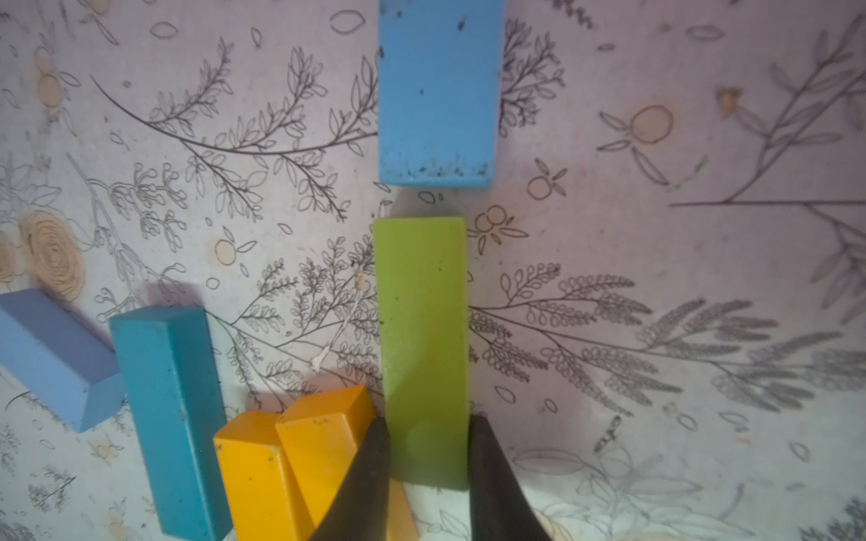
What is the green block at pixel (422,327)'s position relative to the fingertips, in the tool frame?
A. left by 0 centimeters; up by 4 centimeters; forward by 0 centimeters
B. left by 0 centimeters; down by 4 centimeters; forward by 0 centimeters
A.
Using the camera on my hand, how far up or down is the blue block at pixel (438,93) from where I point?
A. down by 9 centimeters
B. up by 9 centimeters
B.
